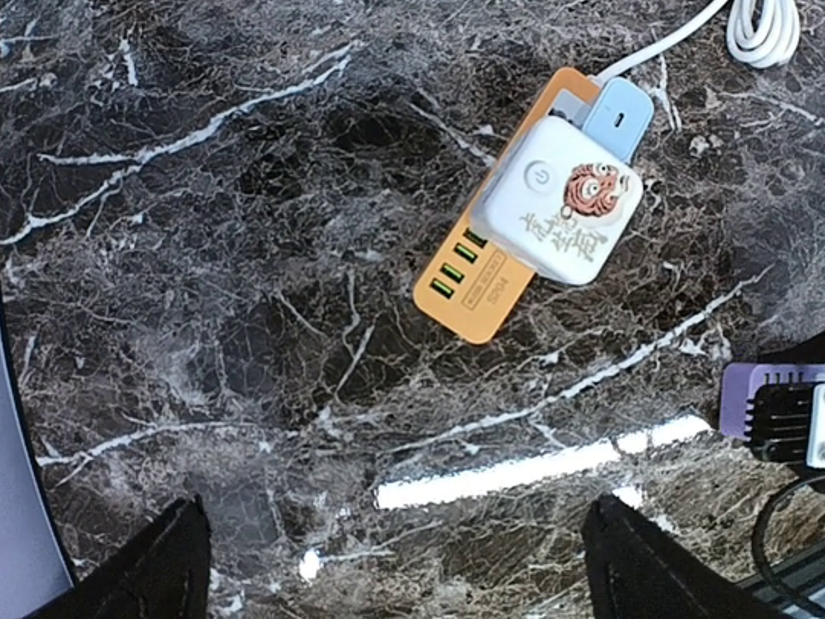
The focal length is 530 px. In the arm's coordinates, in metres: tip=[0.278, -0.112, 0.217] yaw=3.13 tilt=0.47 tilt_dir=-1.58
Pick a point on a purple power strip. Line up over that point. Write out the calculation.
Purple power strip: at (744, 378)
Where the gripper would land: (399, 365)
Error right in the image ≈ 0.211 m
Error up in the image ≈ -0.017 m
Image right, in the arm's axes = (cos(yaw), sin(yaw)) = (cos(3.13), sin(3.13)) = (-1.000, 0.012)
Image up, in the arm's axes = (-sin(yaw), cos(yaw)) = (-0.012, -1.000)
Move = error right × image right + error up × image up = 0.211 × (-1.000, 0.012) + (-0.017) × (-0.012, -1.000) = (-0.211, 0.020) m
New position = tip + move = (0.278, -0.112) + (-0.211, 0.020) = (0.067, -0.092) m
Length of the move = √((-0.211)² + 0.020²) = 0.212 m
Lined up to begin with (within 0.02 m)? 0.212 ≥ 0.02, so no
